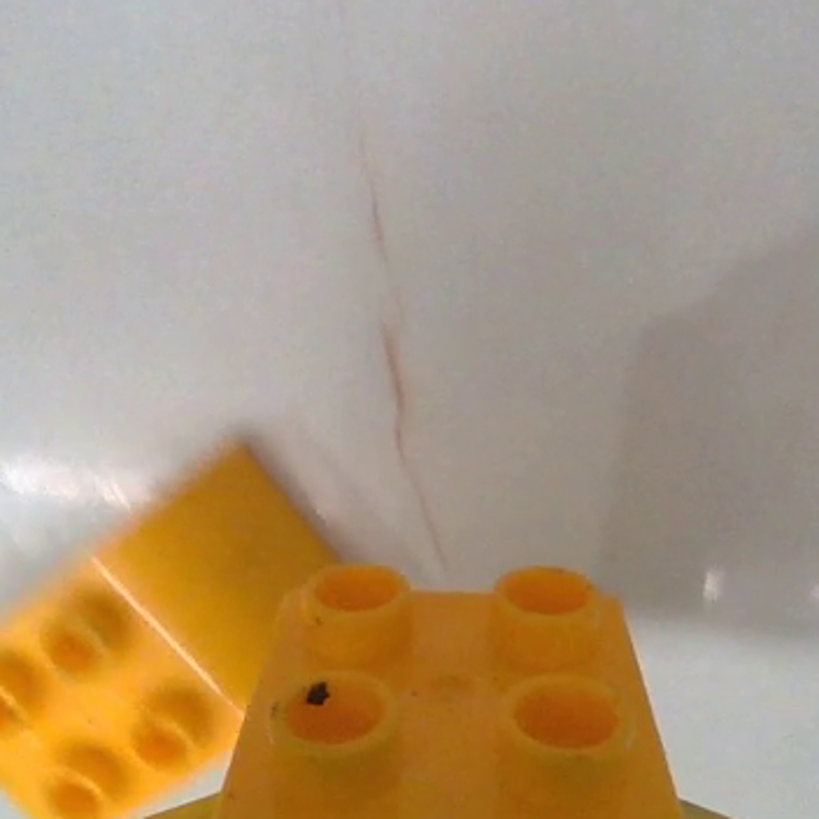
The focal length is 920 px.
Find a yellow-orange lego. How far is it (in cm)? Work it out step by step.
Pixel: (115, 685)
Opposite edges: (81, 565), (215, 756)
Size in the image = √((215 − 81)² + (756 − 565)²) = 233 px
True size ≈ 2.9 cm
Depth = focal length × true size / size in the image = 920 × 2.9 / 233 = 11.5 cm
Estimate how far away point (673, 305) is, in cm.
10.9
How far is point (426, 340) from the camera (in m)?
0.114
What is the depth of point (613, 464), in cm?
11.7
